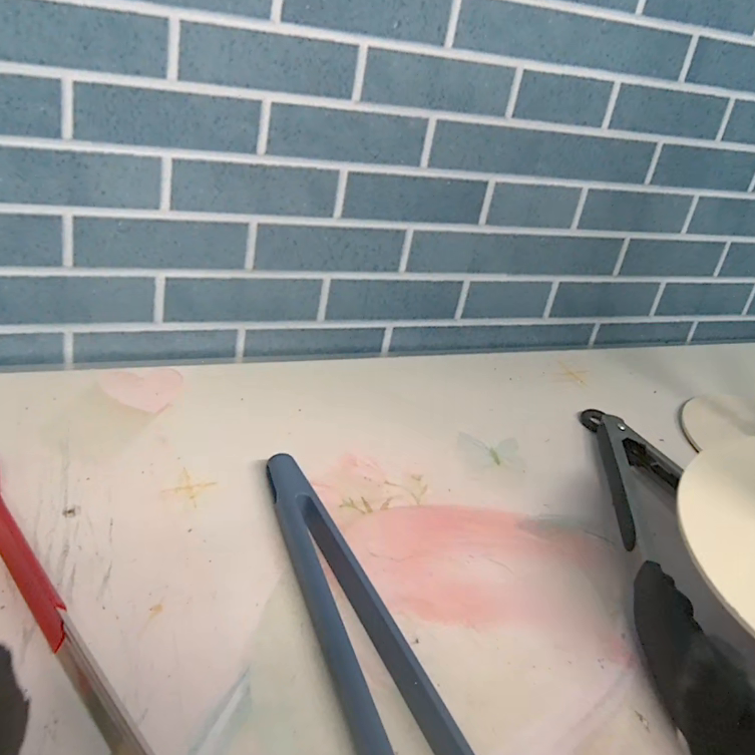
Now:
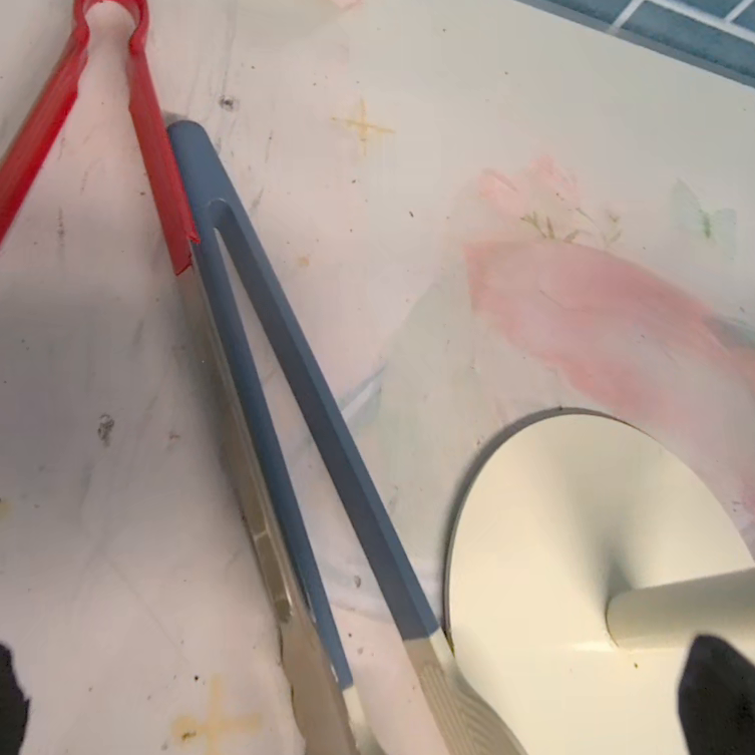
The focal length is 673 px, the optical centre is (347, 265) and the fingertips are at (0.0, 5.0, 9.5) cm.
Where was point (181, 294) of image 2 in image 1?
[57, 666]
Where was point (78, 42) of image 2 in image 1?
out of view
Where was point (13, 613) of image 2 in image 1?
out of view
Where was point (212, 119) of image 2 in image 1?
[58, 528]
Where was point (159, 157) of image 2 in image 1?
[25, 563]
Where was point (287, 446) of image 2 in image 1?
out of view
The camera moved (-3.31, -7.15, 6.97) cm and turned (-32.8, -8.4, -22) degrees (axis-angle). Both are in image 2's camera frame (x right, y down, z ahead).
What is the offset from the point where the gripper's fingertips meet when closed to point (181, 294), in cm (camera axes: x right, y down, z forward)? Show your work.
In image 1: (57, 666)
Lens distortion: small, but non-square pixels can throw off triangulation
Depth ≈ 23.8 cm
Right of the camera = (x − centre x) × depth / focal length = (181 − 347) × 23.8 / 673 = -5.9 cm
Down from the camera = (y − centre y) × depth / focal length = (294 − 265) × 23.8 / 673 = 1.0 cm
From the fingertips = (right, down, depth) − fingertips = (-5.9, 1.0, 23.8) − (0.0, 5.0, 9.5) = (-5.9, -4.0, 14.3) cm
If I closed now, would that point be between the fingertips? no
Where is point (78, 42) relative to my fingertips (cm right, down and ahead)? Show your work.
In image 1: out of view, so can't triangulate
Depth ≈ 26.1 cm
Right of the camera ≈ -10.4 cm
Down from the camera ≈ -8.1 cm
From the fingertips = (right, down, depth) − fingertips = (-10.4, -8.1, 26.1) − (0.0, 5.0, 9.5) = (-10.4, -13.1, 16.6) cm
If I closed now, would that point be between the fingertips? no
